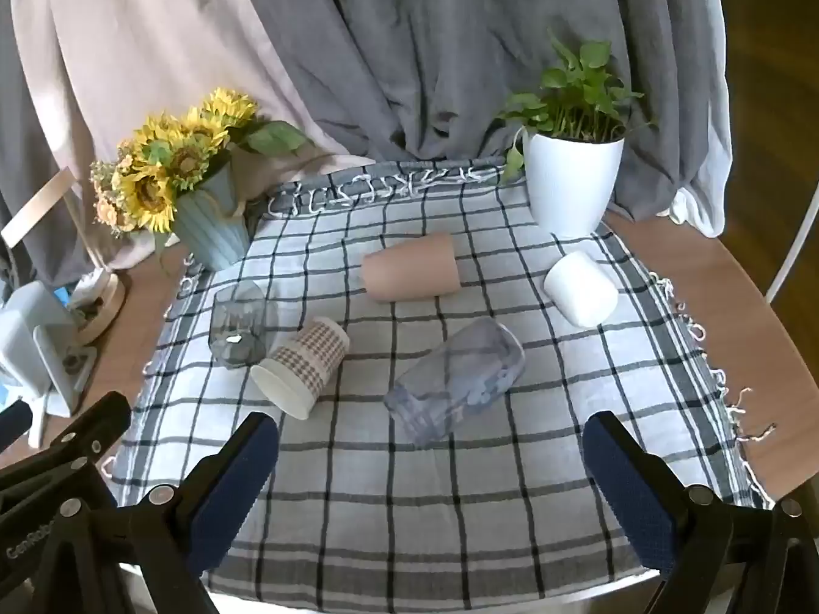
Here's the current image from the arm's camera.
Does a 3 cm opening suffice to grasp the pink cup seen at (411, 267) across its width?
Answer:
nope
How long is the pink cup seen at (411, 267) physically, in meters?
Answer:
0.106
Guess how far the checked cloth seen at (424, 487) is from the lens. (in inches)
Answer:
11.7
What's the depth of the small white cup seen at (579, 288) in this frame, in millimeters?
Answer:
366
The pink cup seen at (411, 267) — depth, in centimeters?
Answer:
41.3
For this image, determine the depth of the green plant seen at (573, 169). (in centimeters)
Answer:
41.3
